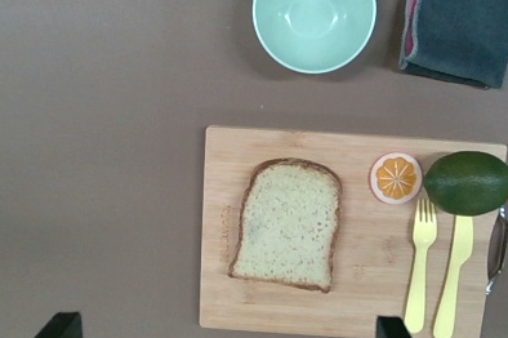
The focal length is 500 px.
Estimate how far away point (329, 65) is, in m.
0.500
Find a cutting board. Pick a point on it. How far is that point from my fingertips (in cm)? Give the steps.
Where the fingertips would meet: at (233, 328), depth ≈ 16.4 cm
Cutting board: at (373, 253), depth ≈ 56.4 cm
Ahead = object depth − fingertip depth = 56.4 − 16.4 = 40.0 cm
Right of the fingertips ≈ 13.2 cm
Down from the fingertips ≈ 6.1 cm
Distance = √(ahead² + right² + down²) = √(40.0² + 13.2² + 6.1²) = 42.6 cm
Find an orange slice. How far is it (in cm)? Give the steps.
Location: (396, 177)
Opposite edges: (396, 152), (396, 203)
Apparent span = 203 − 152 = 51 px
True span ≈ 5.6 cm
Depth = focal length × true span / apparent span = 500 × 5.6 / 51 = 54.9 cm
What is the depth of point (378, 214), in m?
0.555
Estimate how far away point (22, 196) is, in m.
0.577
